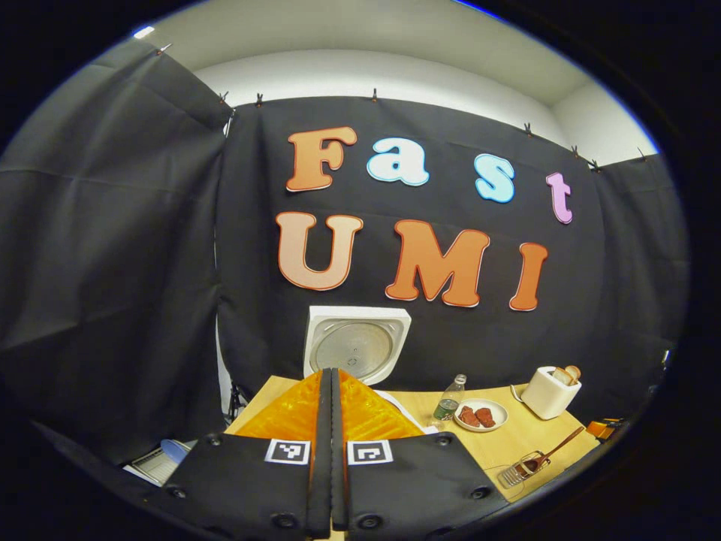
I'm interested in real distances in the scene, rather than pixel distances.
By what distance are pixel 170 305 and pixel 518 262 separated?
130.7 centimetres

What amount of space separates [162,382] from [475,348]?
1.173m

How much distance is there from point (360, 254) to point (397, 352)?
426 millimetres

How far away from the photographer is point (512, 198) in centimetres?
80.9

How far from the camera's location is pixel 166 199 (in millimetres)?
562

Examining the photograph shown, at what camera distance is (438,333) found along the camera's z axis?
0.846m

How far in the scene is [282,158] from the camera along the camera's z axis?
84.6 cm

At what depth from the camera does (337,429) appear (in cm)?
7.8

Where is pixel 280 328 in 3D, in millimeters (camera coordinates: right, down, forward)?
(-327, 276, 928)

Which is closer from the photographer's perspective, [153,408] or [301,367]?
[153,408]

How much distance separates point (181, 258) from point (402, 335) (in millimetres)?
775

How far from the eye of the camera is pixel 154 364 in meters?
0.508

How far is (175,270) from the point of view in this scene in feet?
2.128

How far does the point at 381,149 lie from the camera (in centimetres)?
83.0

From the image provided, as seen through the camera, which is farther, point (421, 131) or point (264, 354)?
point (264, 354)

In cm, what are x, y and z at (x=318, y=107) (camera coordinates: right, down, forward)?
(-15.8, -83.0, 82.8)

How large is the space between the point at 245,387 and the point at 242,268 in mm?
678

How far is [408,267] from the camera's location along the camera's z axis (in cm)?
83.5

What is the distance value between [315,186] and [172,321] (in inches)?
30.50

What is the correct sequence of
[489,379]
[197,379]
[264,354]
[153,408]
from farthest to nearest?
[264,354] → [489,379] → [197,379] → [153,408]

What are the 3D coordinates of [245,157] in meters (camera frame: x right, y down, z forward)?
(-0.483, -0.570, 0.857)

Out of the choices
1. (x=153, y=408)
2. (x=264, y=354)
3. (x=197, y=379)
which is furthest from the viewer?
(x=264, y=354)

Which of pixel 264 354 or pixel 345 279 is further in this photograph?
pixel 264 354
